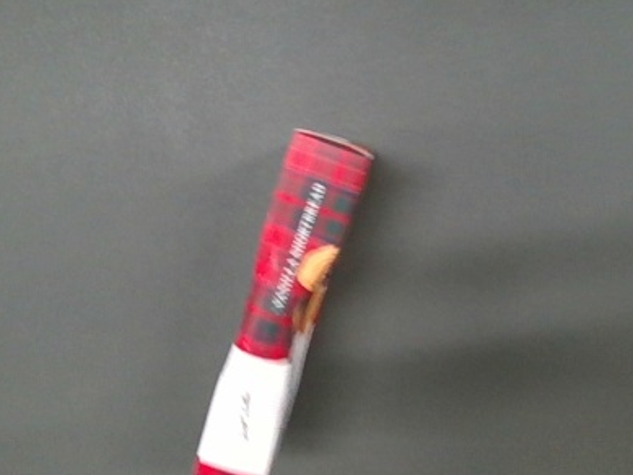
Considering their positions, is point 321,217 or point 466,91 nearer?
point 321,217

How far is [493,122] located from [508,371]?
0.171m

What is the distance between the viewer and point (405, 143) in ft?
1.366

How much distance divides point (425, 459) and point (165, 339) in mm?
208

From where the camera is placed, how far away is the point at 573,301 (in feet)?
1.400

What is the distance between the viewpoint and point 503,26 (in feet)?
1.321

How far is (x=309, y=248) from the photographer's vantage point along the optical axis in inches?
12.90

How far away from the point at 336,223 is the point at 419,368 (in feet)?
0.529

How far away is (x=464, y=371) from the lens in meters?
0.438

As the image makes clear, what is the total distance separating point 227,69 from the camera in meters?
0.416

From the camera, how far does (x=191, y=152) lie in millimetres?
425

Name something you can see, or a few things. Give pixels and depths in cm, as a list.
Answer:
- red cookie box (296, 280): 32.8 cm

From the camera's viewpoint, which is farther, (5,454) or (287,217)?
(5,454)

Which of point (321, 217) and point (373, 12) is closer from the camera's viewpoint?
point (321, 217)

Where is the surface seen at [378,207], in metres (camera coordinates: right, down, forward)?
(0.041, -0.019, 0.424)

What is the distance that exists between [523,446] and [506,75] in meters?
0.258

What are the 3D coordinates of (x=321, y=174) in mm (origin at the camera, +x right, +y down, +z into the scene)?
(3, -31, 323)

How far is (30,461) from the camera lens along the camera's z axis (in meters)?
0.468
